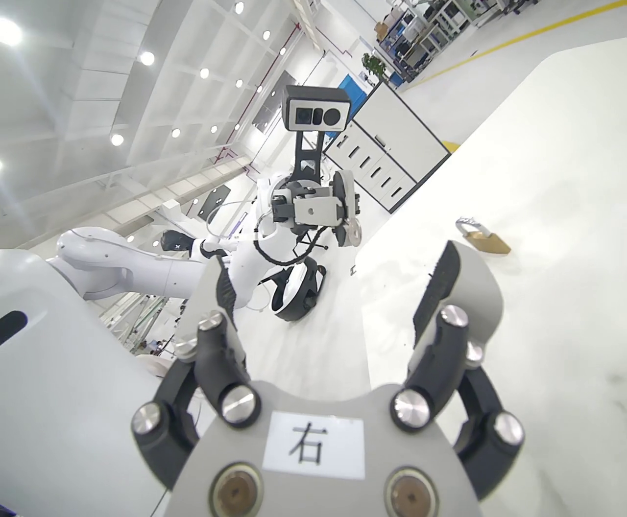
> Where in the image do you see the white drawer cabinet, and how far from the camera (in cm)? Answer "can't see it" if you can't see it.
393,146, 175.1 cm
> Report the depth value at the point at 308,130.
23.6 cm
> I'd like the distance from the camera to the point at 470,235.
28.0 cm
> Give a pixel on the brass padlock, and its distance along the optical axis in cm. Answer "can't see it" if you can't see it.
482,240, 26.8 cm
